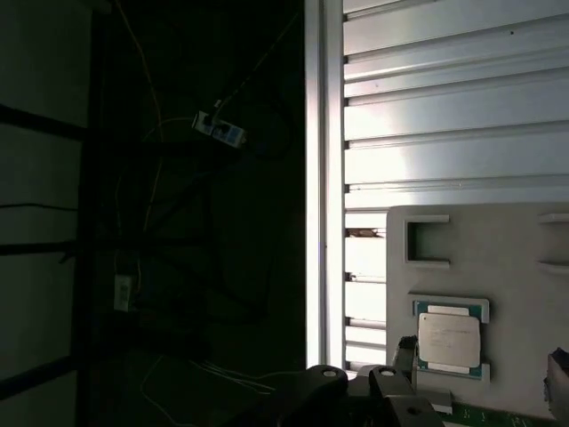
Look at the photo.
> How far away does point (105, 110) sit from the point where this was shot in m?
I'd say 1.44 m.
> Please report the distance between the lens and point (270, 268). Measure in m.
Estimated at 1.17 m.
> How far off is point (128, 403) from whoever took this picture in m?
Looks like 1.36 m.
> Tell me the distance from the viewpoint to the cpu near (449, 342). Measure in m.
Its depth is about 0.25 m.
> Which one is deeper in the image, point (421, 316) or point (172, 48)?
Point (172, 48) is more distant.
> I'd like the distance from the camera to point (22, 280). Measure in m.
1.29 m, roughly.
